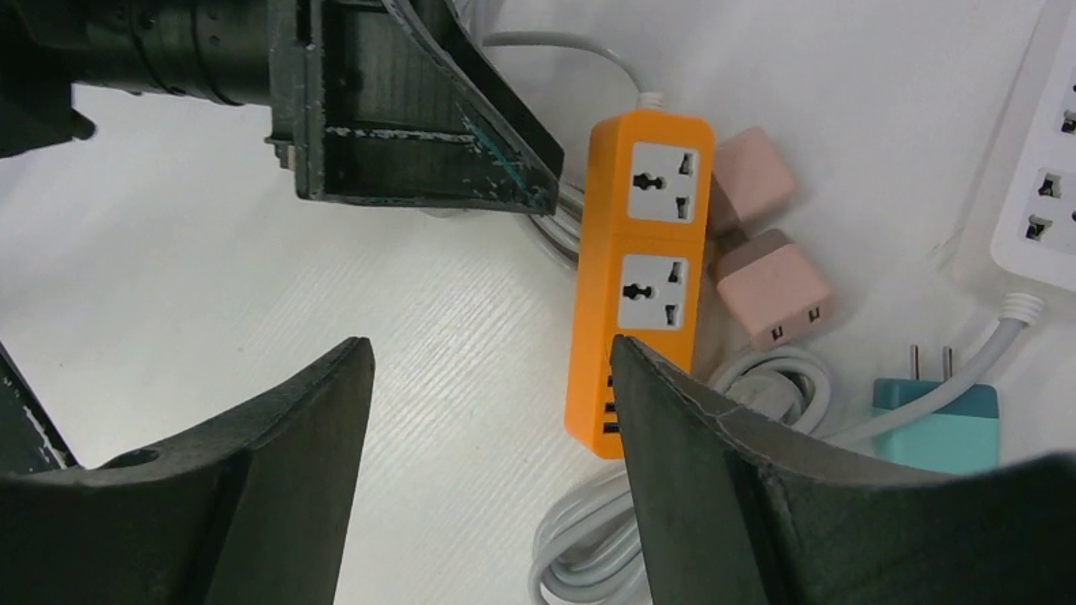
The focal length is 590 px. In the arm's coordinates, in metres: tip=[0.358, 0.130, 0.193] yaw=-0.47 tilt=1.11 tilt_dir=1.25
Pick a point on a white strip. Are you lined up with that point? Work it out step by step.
White strip: at (1045, 169)
Going straight down, the gripper lands at: (577, 371)
Gap right in the image ≈ 0.194 m
Gap up in the image ≈ 0.079 m
Image right, in the arm's axes = (cos(yaw), sin(yaw)) = (cos(-0.47), sin(-0.47)) = (0.892, -0.453)
Image up, in the arm's axes = (-sin(yaw), cos(yaw)) = (0.453, 0.892)
Move = gap right × image right + gap up × image up = 0.194 × (0.892, -0.453) + 0.079 × (0.453, 0.892) = (0.209, -0.017) m
Target = tip + move = (0.358, 0.130) + (0.209, -0.017) = (0.567, 0.113) m
Distance to move = √(0.209² + (-0.017)²) = 0.210 m
Lined up (within 0.02 m)? 0.210 ≥ 0.02, so no
